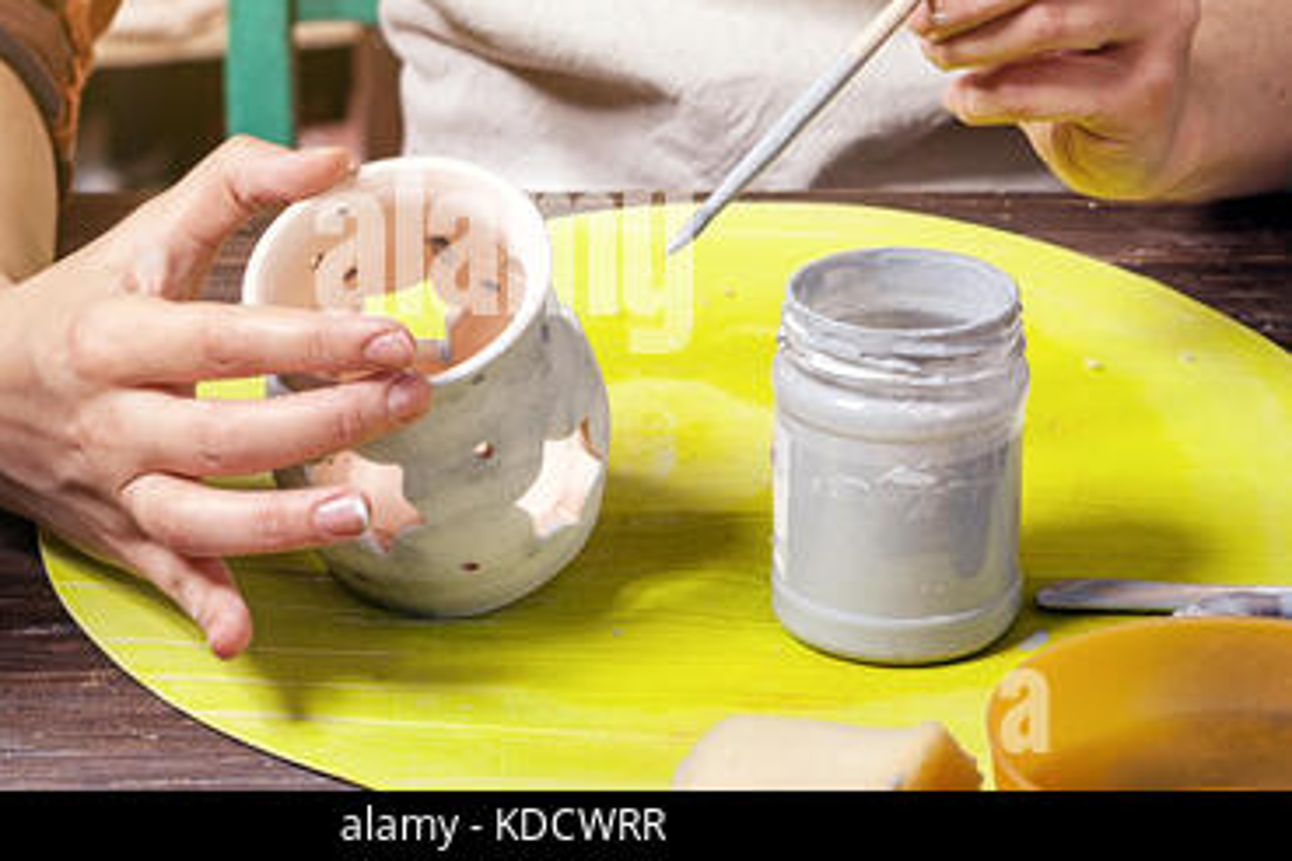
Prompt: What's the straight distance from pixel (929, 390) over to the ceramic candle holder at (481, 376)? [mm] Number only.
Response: 109

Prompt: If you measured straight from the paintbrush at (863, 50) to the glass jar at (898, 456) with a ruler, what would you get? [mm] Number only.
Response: 117

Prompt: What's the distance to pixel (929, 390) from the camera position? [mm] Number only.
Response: 658

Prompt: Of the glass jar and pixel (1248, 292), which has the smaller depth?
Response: glass jar

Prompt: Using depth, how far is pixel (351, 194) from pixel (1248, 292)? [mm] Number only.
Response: 312

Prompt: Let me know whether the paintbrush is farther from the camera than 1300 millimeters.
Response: No

